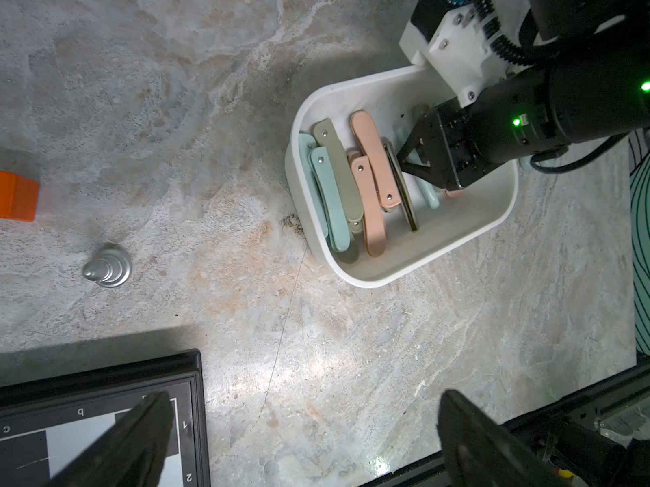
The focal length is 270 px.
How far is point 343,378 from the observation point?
29.9 cm

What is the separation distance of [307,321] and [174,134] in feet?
0.681

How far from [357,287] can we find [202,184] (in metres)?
0.188

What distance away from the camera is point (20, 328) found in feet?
0.609

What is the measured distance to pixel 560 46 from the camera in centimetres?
19.2

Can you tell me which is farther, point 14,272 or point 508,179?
point 508,179

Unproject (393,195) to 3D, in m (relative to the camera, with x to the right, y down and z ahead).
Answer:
(0.072, -0.048, 0.302)

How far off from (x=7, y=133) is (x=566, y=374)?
0.726 m

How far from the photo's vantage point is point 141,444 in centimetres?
7.2

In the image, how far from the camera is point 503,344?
15.91 inches

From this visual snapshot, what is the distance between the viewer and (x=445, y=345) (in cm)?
36.0

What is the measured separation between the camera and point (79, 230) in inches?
7.94

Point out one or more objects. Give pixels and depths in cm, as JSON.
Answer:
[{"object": "storage box", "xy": [381, 274], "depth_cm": 25.0}]

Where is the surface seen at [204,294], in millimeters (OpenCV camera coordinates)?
(-110, 44, 241)

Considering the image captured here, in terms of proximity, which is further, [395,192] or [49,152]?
[395,192]

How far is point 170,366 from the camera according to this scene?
0.205 m

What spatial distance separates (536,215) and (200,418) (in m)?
0.497

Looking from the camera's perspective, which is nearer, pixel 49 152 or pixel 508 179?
pixel 49 152
